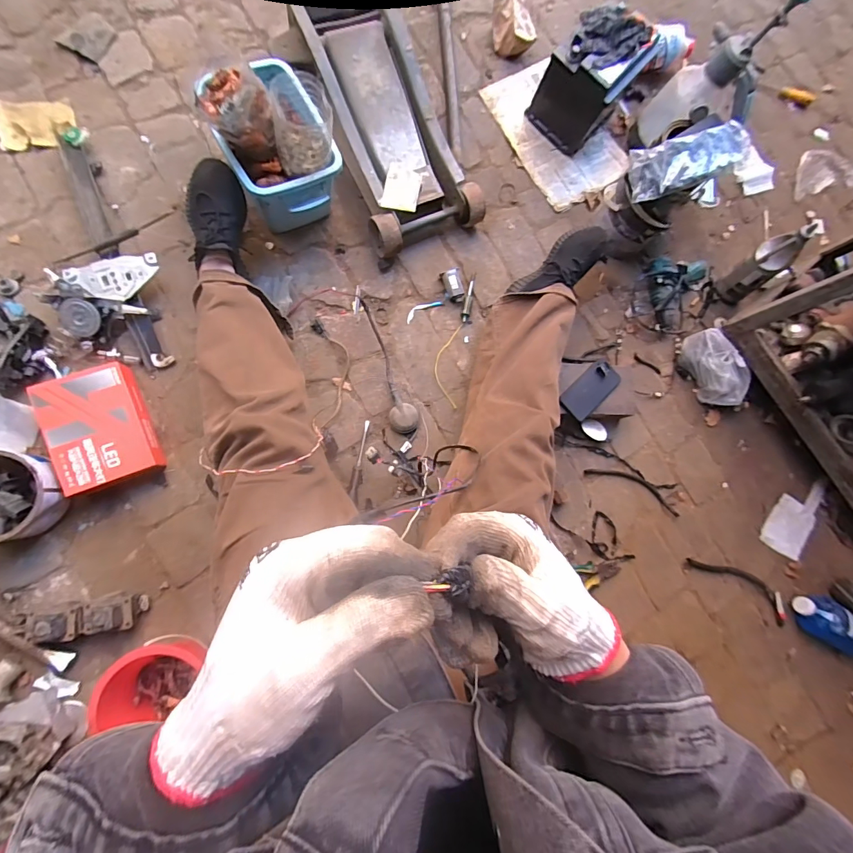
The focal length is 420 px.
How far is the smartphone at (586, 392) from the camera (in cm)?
93.6
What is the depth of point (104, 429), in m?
0.745
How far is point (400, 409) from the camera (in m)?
0.890
